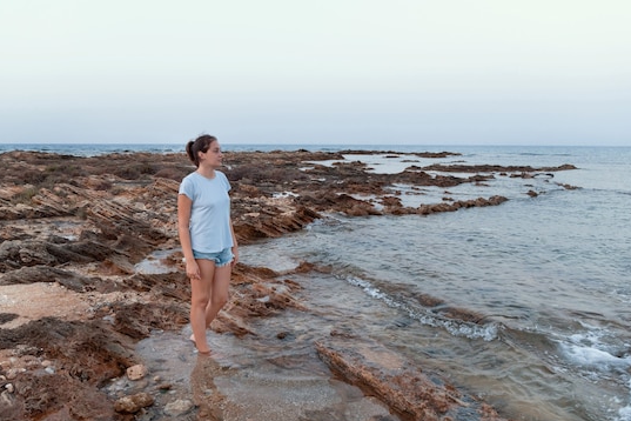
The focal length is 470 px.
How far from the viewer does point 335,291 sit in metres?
8.62

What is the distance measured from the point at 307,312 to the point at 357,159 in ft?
205

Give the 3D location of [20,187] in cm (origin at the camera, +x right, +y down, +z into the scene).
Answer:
(-1087, -84, 1702)

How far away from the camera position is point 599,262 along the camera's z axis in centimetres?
1162

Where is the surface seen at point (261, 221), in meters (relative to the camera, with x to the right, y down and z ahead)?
(-1.64, 0.34, 14.12)

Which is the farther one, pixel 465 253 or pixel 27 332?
pixel 465 253

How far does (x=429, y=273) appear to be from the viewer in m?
10.0

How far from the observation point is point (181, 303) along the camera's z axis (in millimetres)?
6767

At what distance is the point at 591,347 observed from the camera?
20.6 feet

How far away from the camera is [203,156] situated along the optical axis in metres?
4.56

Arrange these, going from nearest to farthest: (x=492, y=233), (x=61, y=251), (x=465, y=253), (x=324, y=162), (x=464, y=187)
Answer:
(x=61, y=251) < (x=465, y=253) < (x=492, y=233) < (x=464, y=187) < (x=324, y=162)

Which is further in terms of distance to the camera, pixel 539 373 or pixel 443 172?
pixel 443 172

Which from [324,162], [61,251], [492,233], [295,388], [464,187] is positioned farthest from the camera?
[324,162]

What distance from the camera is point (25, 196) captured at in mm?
15240

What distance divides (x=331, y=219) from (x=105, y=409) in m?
13.8

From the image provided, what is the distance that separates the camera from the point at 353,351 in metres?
5.38

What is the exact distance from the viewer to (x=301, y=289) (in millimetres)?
8519

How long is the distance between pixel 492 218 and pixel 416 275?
10.7 metres

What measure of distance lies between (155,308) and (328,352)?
8.33 feet

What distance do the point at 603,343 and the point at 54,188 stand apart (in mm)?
17046

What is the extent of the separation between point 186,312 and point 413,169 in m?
41.8

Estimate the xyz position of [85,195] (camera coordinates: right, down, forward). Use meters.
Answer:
(-8.12, -0.52, 16.33)

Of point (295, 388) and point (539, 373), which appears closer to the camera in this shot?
point (295, 388)
